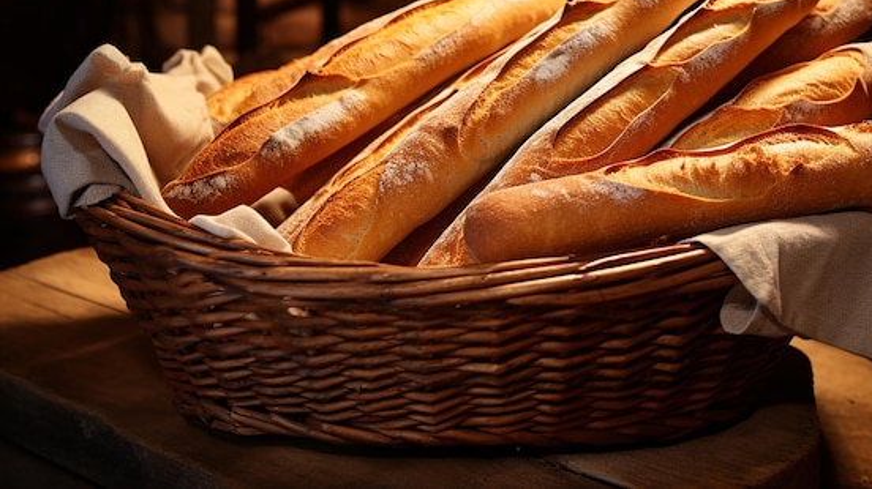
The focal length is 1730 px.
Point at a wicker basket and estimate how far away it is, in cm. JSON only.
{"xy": [436, 339], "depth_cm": 109.3}
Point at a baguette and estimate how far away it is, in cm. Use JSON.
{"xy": [711, 188], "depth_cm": 115.3}
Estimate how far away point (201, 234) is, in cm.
113.7
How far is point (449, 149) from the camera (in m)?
1.248
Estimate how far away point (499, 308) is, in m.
1.081
